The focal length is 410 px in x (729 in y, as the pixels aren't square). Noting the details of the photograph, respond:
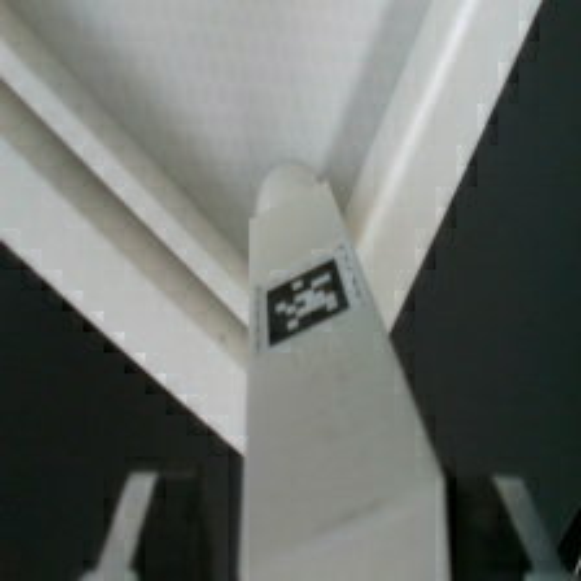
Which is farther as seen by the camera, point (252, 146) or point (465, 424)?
point (465, 424)

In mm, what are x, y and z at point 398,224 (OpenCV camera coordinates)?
(42, -14, 165)

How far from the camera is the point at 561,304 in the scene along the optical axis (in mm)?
219

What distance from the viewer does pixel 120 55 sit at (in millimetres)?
165

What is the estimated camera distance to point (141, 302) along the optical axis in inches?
6.32

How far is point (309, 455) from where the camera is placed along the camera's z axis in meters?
0.077

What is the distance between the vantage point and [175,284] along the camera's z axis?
161mm

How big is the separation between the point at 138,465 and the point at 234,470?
0.048m

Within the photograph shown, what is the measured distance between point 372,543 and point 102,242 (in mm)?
126

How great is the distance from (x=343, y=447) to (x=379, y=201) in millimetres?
97

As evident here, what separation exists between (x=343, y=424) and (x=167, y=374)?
0.110 metres

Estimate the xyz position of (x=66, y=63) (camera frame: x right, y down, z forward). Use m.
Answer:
(-0.091, -0.050, 0.163)

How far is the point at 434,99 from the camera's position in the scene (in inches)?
6.16

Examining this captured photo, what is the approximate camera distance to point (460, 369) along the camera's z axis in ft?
0.717

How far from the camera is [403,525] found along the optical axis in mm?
67

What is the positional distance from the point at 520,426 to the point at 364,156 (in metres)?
0.131

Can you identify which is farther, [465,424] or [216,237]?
[465,424]

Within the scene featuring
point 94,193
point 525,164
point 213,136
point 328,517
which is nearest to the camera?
point 328,517

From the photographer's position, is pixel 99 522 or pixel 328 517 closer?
pixel 328 517

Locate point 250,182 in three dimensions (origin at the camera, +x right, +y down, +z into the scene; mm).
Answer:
(-20, -26, 182)

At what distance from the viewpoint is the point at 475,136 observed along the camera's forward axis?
0.526ft

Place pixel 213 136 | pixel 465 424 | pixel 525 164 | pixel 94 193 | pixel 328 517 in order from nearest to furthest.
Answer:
pixel 328 517, pixel 94 193, pixel 213 136, pixel 525 164, pixel 465 424

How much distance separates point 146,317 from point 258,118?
6.6 cm
